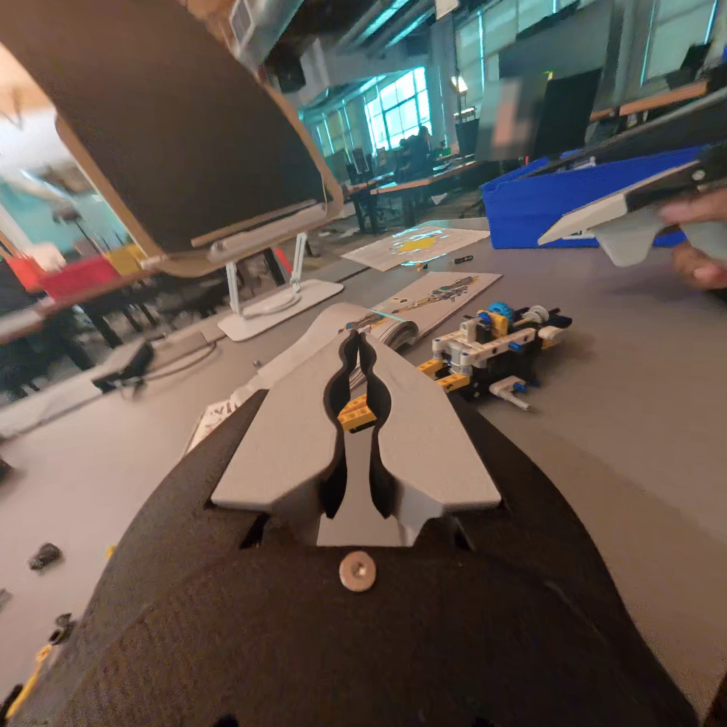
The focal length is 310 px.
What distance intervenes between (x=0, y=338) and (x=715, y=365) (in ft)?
6.481

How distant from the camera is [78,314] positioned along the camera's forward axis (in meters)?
1.664

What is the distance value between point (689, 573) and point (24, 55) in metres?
0.731

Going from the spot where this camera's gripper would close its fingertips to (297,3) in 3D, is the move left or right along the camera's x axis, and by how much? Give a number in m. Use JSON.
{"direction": "left", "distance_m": 0.756}

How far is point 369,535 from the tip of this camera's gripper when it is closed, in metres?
0.117

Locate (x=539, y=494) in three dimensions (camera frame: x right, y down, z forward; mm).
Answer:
(38, 28, 66)

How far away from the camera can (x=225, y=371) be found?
0.421 meters

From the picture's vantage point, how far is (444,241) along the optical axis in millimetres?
664

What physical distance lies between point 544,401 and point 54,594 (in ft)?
1.179

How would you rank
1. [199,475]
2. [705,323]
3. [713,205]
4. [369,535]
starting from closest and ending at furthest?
[199,475] → [369,535] → [713,205] → [705,323]

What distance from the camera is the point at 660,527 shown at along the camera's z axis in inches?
5.61

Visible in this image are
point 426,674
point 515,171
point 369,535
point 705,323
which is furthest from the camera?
point 515,171

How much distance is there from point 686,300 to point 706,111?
0.732 ft

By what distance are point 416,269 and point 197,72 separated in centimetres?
44.2

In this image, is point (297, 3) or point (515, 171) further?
point (297, 3)

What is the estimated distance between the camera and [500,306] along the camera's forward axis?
23.4 cm

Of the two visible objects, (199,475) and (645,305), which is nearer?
(199,475)

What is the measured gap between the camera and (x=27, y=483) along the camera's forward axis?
32.2 centimetres

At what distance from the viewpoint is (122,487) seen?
274mm

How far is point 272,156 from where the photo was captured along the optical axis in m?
0.472

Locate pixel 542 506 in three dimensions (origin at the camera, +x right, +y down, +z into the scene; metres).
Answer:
(0.037, 0.030, 0.064)

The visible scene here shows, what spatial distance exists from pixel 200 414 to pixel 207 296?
6.897 feet

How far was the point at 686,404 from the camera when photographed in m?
0.191

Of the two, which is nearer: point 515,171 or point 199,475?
point 199,475

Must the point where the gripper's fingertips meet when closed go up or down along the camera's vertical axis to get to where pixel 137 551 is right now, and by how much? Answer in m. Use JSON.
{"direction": "down", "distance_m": 0.049}

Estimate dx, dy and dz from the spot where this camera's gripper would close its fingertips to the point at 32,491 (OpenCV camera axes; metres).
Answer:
(-0.334, 0.143, 0.155)

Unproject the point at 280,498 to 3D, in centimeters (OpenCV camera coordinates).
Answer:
(-1.8, 2.9, 6.5)
